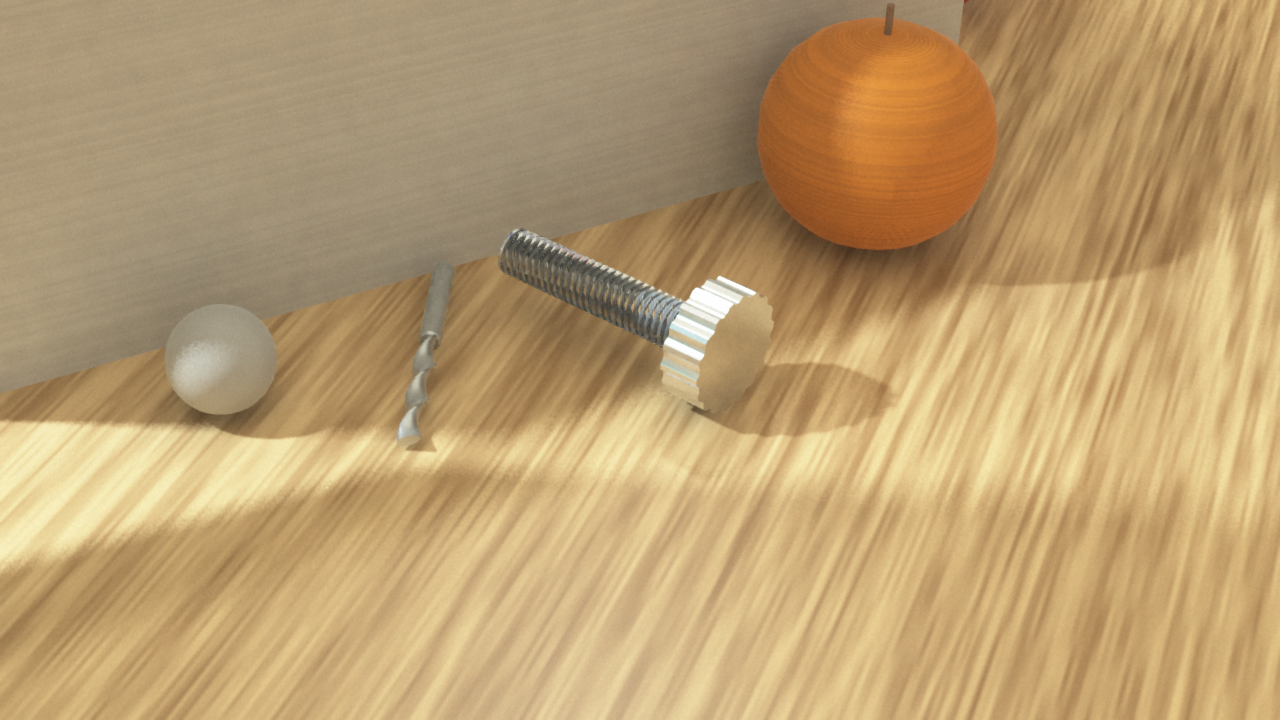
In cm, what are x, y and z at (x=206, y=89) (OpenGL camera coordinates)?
(-12.5, 7.8, -64.0)

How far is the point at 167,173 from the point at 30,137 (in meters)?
0.044

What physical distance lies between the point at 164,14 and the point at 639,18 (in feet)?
0.530

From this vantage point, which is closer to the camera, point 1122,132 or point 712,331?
point 712,331

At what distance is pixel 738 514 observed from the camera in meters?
0.621

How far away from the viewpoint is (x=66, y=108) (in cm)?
61.9

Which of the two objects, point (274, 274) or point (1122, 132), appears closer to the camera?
point (274, 274)

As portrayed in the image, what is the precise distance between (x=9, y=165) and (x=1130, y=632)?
33.2cm

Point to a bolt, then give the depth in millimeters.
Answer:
[690, 333], 639 millimeters

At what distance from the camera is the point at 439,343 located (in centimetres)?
68.0

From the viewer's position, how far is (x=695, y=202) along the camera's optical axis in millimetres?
763

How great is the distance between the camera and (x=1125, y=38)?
34.70 inches

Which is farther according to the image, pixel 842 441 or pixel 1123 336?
pixel 1123 336

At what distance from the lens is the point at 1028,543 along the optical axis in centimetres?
61.5

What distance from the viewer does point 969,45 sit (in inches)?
34.29

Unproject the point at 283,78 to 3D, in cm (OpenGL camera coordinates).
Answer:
(-10.5, 8.3, -65.2)

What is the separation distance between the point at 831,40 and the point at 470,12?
119 mm

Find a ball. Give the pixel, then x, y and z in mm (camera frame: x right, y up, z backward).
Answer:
(220, 359), at (-119, 0, -630)

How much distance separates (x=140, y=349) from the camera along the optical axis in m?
0.674
